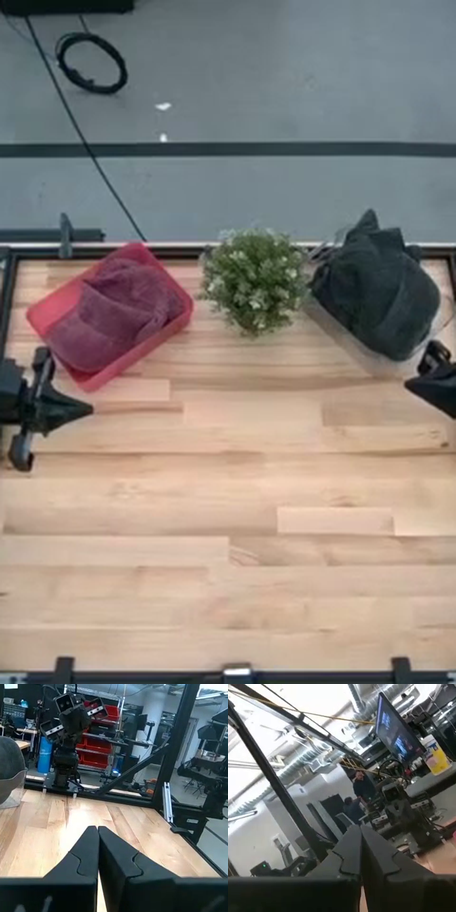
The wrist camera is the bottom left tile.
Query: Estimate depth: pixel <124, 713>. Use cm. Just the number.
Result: 468.8
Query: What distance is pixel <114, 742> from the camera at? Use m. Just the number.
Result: 4.614
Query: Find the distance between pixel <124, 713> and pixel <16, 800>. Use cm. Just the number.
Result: 452.4
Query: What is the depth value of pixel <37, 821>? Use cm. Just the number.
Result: 52.1
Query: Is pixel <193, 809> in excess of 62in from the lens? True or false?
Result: False
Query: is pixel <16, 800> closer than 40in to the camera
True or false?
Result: True
